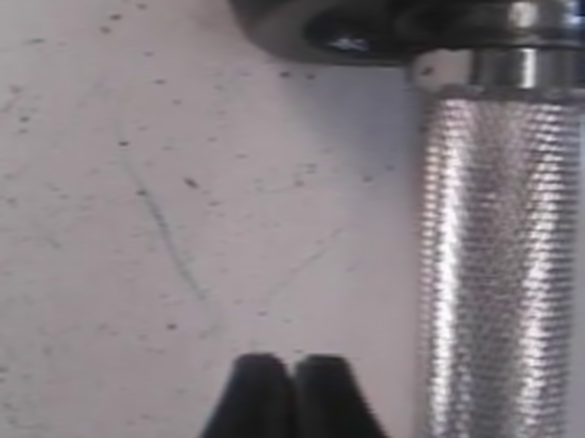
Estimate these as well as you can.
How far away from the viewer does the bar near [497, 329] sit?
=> 6.8 in
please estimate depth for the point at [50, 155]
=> 6.7 in
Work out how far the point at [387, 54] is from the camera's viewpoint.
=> 7.1 in
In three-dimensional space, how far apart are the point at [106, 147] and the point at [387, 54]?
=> 2.1 in
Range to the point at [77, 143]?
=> 6.8 in
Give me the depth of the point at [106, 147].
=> 6.9 in
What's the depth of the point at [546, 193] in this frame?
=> 6.7 in
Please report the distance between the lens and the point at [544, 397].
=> 7.0 in
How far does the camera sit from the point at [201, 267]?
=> 7.6 in
